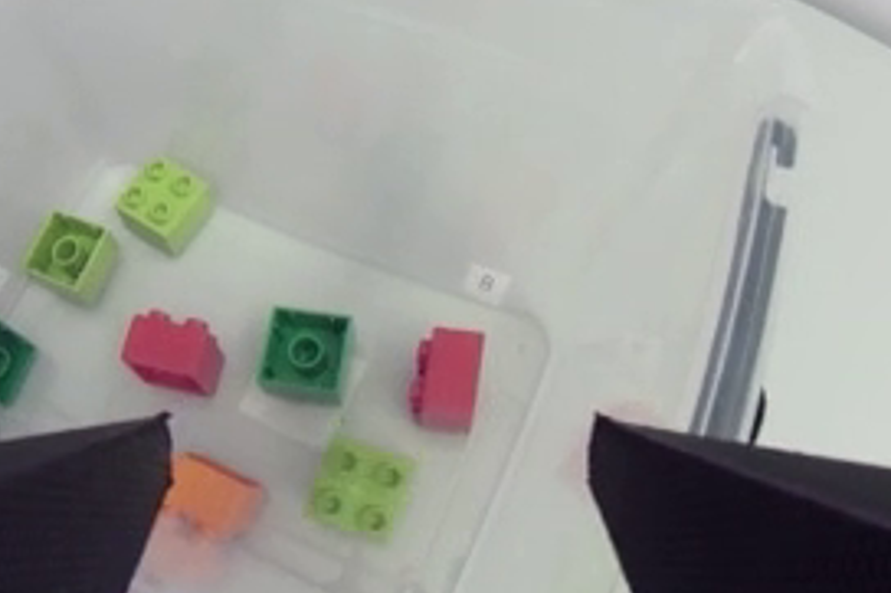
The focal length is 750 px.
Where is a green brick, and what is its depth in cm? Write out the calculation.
Position in the image: (168, 201)
Edges: (142, 235), (189, 172)
Apparent size = sqrt((189 - 142)^2 + (235 - 172)^2) = 79 px
True size ≈ 3.4 cm
Distance = focal length * true size / apparent size = 750 * 3.4 / 79 = 32.3 cm
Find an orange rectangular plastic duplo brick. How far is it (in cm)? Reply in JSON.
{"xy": [211, 496], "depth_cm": 24.3}
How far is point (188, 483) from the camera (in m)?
0.246
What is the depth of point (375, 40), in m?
0.213
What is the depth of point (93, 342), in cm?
30.7
